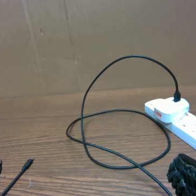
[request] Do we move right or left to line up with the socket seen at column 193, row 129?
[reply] Right
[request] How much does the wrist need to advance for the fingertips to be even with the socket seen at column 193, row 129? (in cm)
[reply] Roughly 21.5 cm
